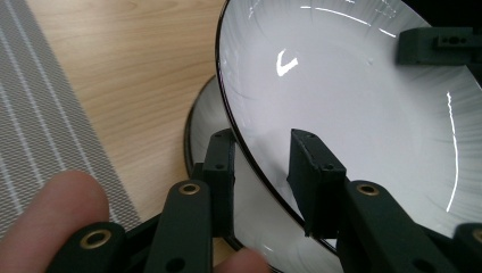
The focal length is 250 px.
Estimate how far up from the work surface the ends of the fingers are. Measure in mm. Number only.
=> 82
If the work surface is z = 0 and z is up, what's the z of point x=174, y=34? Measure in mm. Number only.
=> 0
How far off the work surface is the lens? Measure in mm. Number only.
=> 169
